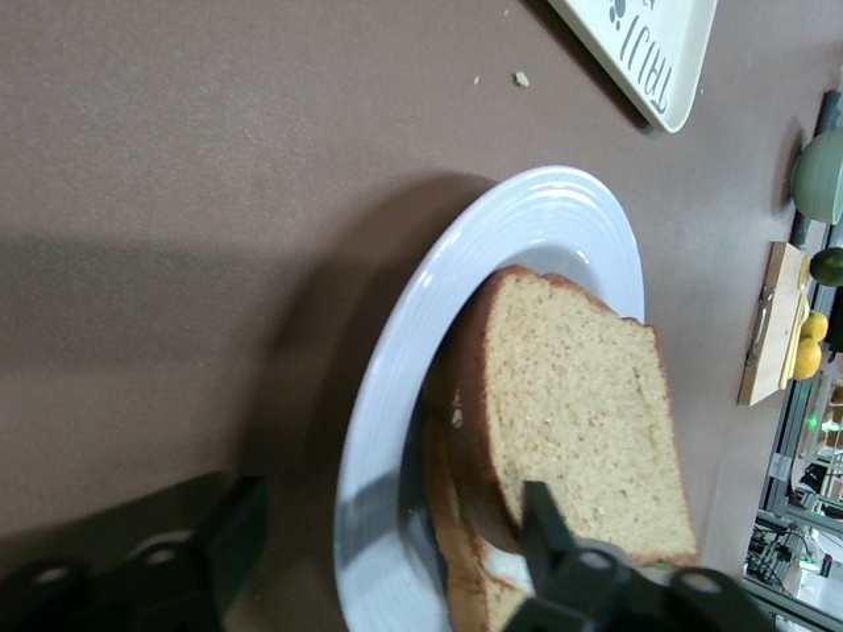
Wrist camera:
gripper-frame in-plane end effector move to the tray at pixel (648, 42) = 0.142 meters to the right, 0.215 meters up
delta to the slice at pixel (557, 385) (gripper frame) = 0.060 meters to the right, 0.036 meters up, 0.033 meters forward
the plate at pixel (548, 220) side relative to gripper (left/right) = Right
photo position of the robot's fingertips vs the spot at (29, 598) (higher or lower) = Higher
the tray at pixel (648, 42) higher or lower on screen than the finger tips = Higher
